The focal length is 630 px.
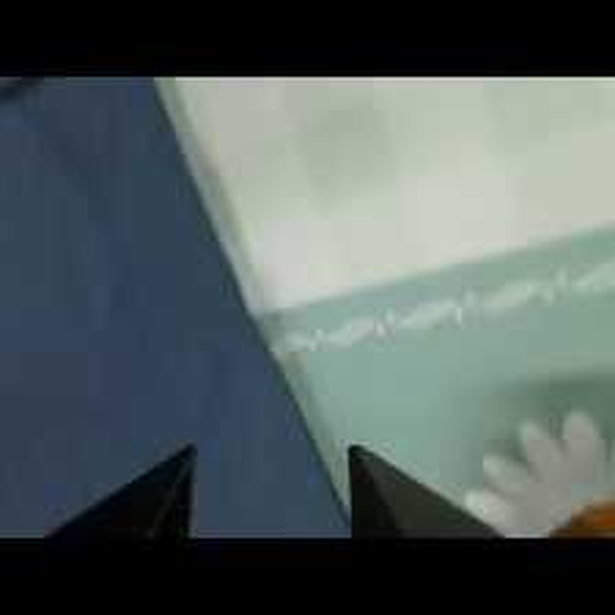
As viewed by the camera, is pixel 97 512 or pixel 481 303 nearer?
pixel 97 512

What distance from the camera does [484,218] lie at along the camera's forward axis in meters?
0.261

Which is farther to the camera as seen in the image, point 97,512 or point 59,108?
point 59,108

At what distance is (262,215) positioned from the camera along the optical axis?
303 mm

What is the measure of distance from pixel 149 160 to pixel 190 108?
3.4cm

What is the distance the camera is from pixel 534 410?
264 millimetres

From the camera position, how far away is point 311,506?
1.056 feet

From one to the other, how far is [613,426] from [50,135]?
11.98 inches

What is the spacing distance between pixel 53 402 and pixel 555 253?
0.289m

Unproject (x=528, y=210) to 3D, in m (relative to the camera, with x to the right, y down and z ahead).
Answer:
(0.105, -0.053, 0.253)

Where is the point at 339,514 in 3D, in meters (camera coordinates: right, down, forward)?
(0.036, 0.087, 0.316)

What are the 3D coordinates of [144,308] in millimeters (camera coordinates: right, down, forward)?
(-66, -18, 340)

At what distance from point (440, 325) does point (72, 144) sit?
0.695 feet

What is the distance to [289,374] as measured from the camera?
31.4 cm

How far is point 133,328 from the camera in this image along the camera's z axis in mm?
346

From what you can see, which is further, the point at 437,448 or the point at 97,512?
the point at 437,448

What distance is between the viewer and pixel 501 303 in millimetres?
263

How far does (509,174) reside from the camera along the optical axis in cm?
25.3

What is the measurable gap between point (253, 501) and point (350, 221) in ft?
0.512

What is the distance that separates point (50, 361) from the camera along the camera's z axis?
0.377 m

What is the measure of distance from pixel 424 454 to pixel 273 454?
7.8cm
